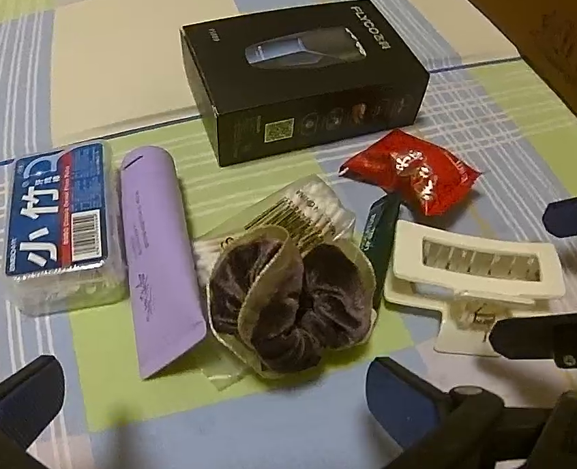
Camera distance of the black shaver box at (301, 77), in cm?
26.3 cm.
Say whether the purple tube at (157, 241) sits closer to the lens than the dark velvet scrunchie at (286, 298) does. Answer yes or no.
No.
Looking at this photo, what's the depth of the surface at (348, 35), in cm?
28.4 cm.
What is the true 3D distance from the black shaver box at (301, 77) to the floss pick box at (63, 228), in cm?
14.5 cm.
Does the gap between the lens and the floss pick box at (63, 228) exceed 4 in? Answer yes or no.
Yes.
